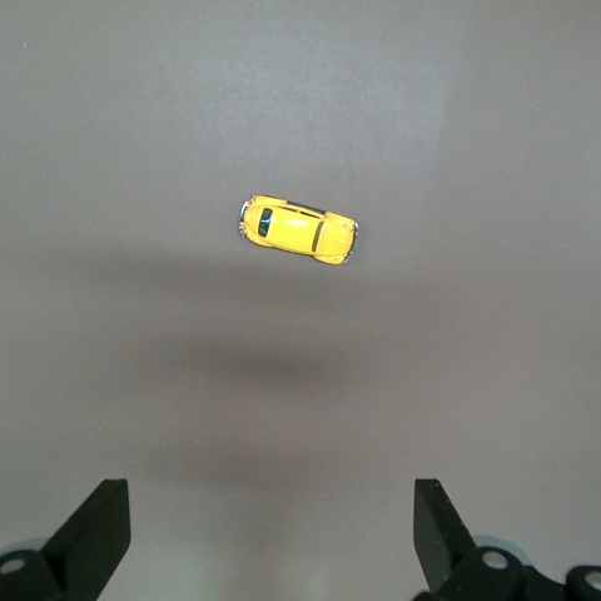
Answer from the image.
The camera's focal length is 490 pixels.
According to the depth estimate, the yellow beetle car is 44.2 centimeters from the camera.
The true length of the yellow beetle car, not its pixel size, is 11.0 centimeters.
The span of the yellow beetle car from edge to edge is 4.5 centimeters.
